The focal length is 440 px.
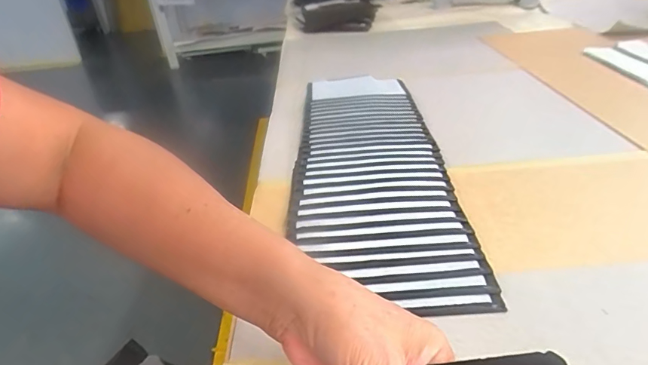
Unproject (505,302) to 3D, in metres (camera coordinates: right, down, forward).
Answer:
(0.139, 0.092, 0.333)

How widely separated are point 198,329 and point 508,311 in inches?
14.29

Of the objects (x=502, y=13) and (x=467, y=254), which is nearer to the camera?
(x=467, y=254)

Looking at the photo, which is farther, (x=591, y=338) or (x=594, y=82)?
(x=594, y=82)

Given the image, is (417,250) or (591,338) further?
(417,250)

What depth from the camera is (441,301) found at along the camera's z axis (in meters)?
0.34

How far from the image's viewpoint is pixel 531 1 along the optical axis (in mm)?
1062

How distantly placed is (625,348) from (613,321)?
0.03 m

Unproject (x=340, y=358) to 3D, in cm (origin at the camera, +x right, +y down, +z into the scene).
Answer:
(0.9, 8.8, 22.0)

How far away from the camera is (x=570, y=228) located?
1.322 ft

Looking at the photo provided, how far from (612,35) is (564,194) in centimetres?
58.7

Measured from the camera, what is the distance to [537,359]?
0.723ft

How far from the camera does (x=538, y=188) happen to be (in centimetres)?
45.5

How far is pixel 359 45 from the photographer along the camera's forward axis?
102.5 cm

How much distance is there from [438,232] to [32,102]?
1.108ft

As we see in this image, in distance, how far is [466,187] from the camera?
18.75 inches

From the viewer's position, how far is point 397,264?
14.72 inches

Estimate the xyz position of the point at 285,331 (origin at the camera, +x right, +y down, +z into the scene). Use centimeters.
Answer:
(-2.2, 8.4, 24.8)

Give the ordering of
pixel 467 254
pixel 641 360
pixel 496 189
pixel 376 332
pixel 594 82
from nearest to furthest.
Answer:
pixel 376 332 → pixel 641 360 → pixel 467 254 → pixel 496 189 → pixel 594 82

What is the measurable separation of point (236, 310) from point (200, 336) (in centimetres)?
29.4

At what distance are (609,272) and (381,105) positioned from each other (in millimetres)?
397

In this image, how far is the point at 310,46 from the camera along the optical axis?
1087 mm

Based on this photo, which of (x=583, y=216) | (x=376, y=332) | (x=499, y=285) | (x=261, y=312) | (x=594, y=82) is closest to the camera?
(x=376, y=332)
